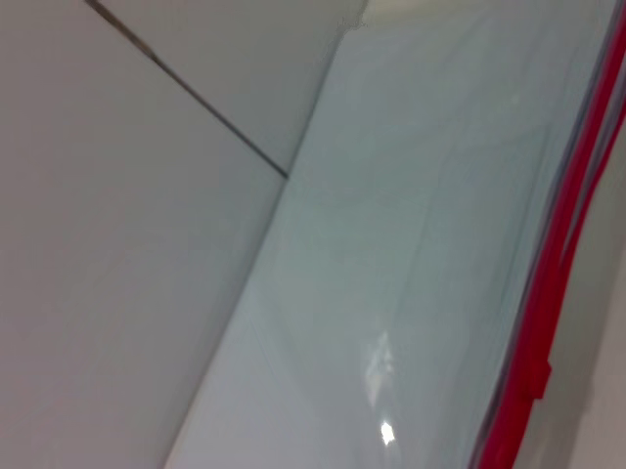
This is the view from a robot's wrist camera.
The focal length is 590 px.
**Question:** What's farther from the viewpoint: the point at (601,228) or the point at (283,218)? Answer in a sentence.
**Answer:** Measured from the camera, the farther of the point at (601,228) and the point at (283,218) is the point at (283,218).

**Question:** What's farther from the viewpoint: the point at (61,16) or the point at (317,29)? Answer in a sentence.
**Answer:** Measured from the camera, the farther of the point at (61,16) and the point at (317,29) is the point at (317,29).

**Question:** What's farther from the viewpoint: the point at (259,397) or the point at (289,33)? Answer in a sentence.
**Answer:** Measured from the camera, the farther of the point at (259,397) and the point at (289,33) is the point at (289,33).

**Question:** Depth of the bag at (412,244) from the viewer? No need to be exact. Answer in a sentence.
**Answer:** By my estimate, the bag at (412,244) is 12 inches from the camera.

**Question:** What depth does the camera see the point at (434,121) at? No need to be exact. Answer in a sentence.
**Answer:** Measured from the camera, the point at (434,121) is 14 inches away.

